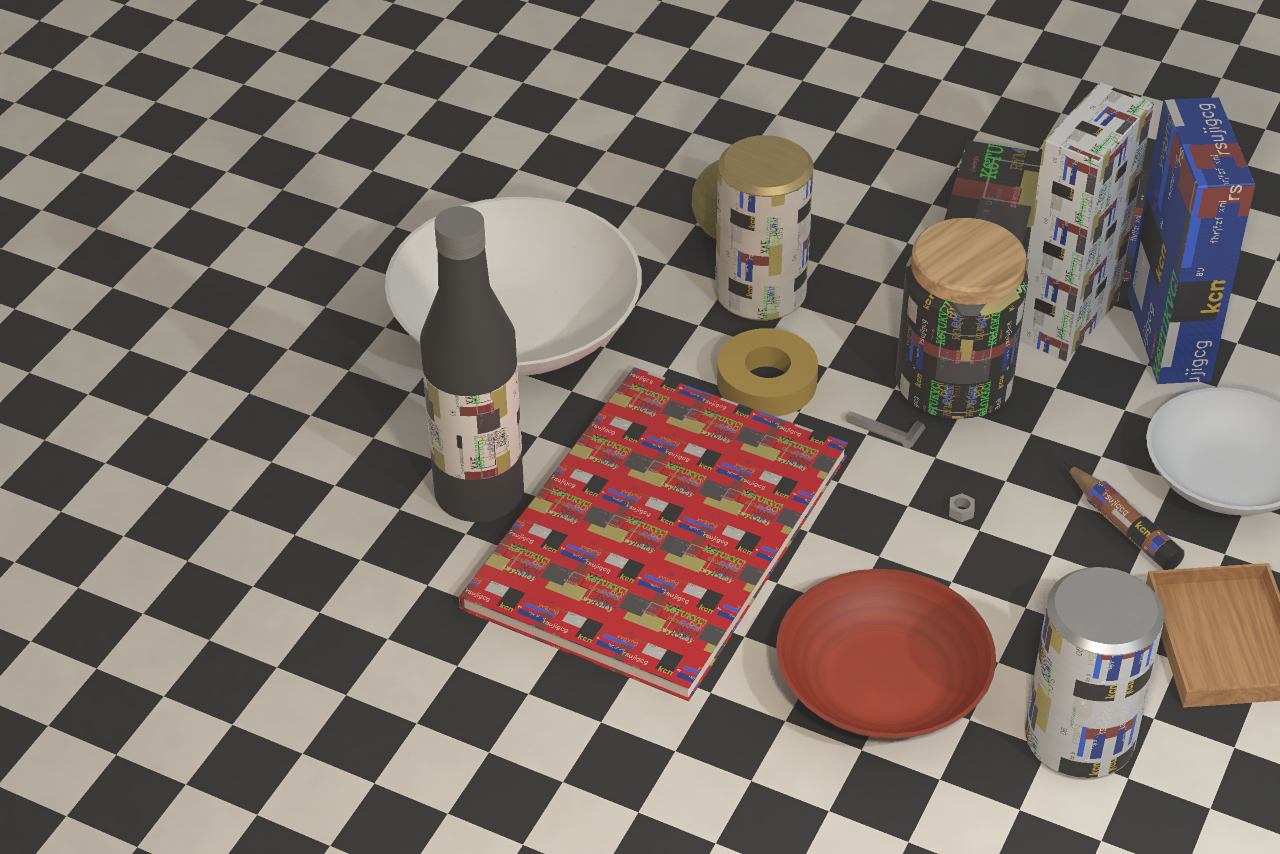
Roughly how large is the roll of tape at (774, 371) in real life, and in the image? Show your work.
Physical size: about 7.3 cm
Edges: (719, 353), (816, 385)
Apparent size = sqrt((816 - 719)^2 + (385 - 353)^2) = 102 px
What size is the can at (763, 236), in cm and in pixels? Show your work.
Physical size: about 13.3 cm
Edges: (760, 320), (767, 135)
Apparent size = sqrt((767 - 760)^2 + (320 - 135)^2) = 185 px
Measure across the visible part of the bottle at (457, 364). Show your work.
Physical size: about 5.9 cm
Edges: (422, 366), (516, 361)
Apparent size = sqrt((516 - 422)^2 + (366 - 361)^2) = 94 px
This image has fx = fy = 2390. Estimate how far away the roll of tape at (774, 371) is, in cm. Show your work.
Depth = focal length * physical size / apparent size = 2390 * 7.3 / 102 = 171.0 cm
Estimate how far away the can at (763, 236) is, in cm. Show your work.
Depth = focal length * physical size / apparent size = 2390 * 13.3 / 185 = 171.8 cm
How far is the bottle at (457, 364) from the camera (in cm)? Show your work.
Depth = focal length * physical size / apparent size = 2390 * 5.9 / 94 = 150.0 cm
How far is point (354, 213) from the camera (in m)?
1.799
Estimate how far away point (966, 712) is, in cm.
142.1
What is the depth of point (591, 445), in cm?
160.3
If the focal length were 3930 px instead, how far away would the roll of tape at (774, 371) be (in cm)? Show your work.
Depth = focal length * physical size / apparent size = 3930 * 7.3 / 102 = 281.3 cm
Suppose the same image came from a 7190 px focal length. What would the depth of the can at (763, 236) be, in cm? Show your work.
Depth = focal length * physical size / apparent size = 7190 * 13.3 / 185 = 516.9 cm
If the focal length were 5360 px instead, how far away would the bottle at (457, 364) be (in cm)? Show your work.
Depth = focal length * physical size / apparent size = 5360 * 5.9 / 94 = 336.4 cm
